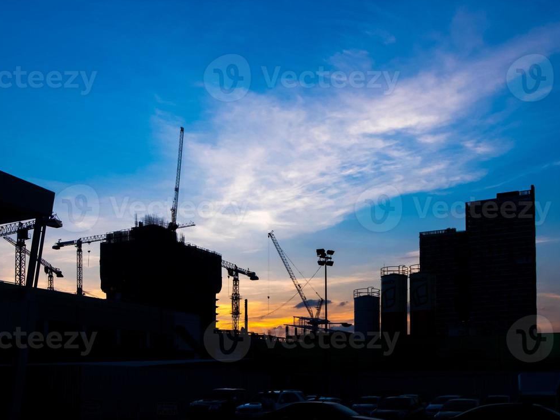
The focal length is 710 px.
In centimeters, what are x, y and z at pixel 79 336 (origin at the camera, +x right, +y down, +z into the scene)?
(-2079, 1311, 7252)

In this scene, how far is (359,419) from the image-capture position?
2360cm

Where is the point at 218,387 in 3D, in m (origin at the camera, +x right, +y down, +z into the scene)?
(-4.36, 12.55, 49.68)

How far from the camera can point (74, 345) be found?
6915 centimetres

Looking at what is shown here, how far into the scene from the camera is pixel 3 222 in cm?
3635

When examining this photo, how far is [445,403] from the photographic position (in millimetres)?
32423

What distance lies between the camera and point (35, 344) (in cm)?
5773

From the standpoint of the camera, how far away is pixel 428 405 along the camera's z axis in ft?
124

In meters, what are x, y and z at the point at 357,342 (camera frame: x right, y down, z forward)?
(7.73, 13.26, 70.37)

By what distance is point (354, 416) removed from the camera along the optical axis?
24.1m

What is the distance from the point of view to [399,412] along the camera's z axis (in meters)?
34.2

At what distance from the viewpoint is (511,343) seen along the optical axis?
59201 mm
